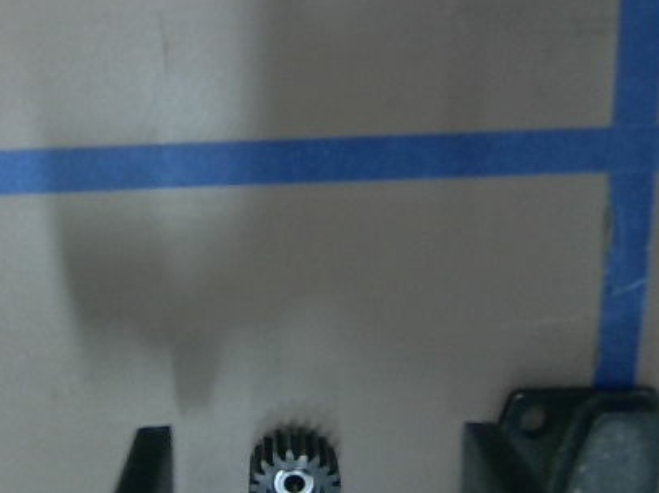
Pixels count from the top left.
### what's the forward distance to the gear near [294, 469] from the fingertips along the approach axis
0.6 in

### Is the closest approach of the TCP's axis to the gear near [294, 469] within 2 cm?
yes

